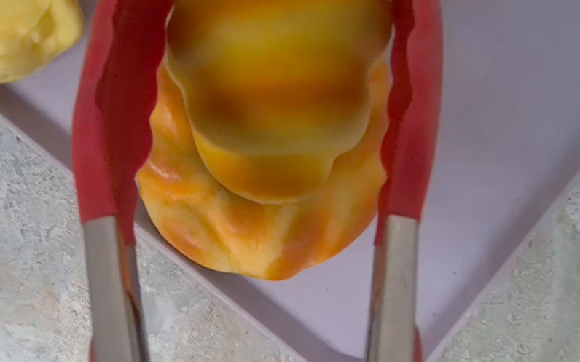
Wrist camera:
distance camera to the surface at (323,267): 20.9 centimeters
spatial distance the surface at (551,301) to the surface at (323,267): 10.6 centimeters
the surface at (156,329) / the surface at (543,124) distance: 18.4 centimeters
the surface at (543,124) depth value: 21.9 centimeters
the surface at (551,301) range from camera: 22.5 centimeters
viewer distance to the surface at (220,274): 19.9 centimeters
